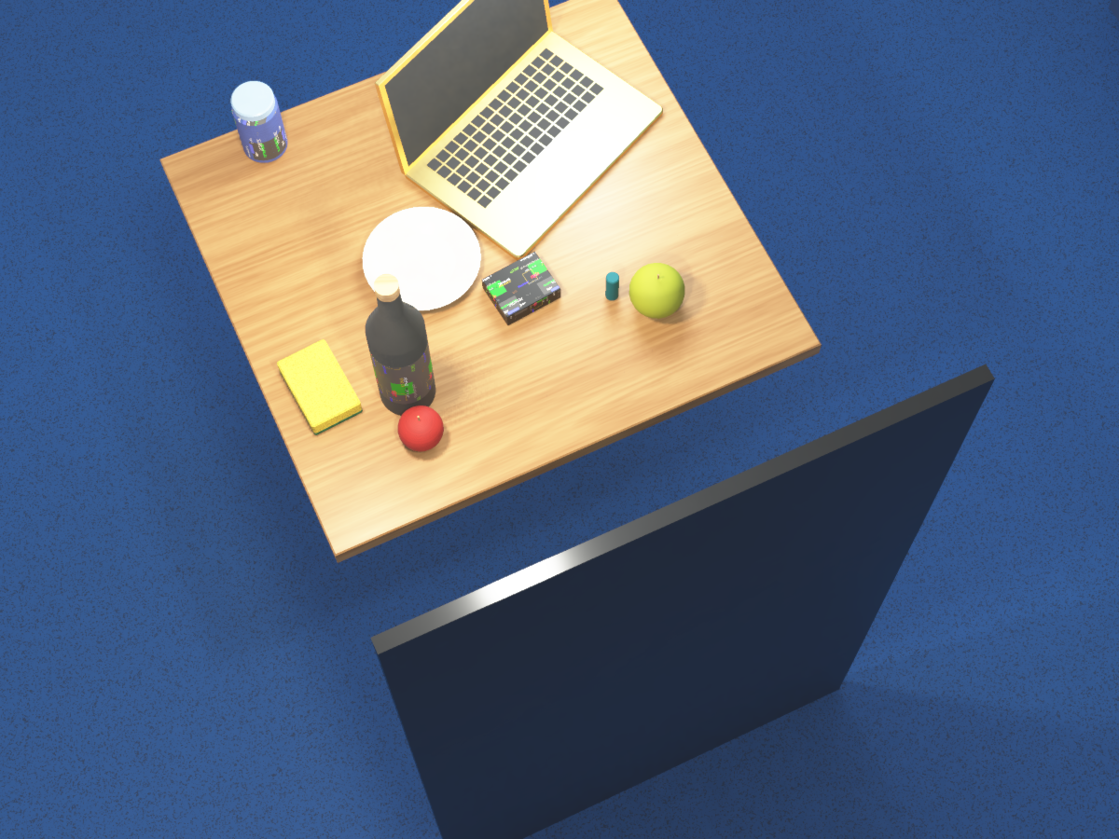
[request] For this image, determine the depth of the plate at (423,255). Reply in plain English.
[reply] The plate at (423,255) is at a depth of 2.49m.
[request] If I drew a straight line from the cylinder at (612,286) to the jar at (258,121), how long would it be? Reply in plain English.
[reply] The jar at (258,121) lies at a distance from the cylinder at (612,286) of about 0.54m.
[request] How far from the camera would you say the jar at (258,121) is? Reply in plain English.
[reply] Looking through the camera, the jar at (258,121) is about 2.46m away.
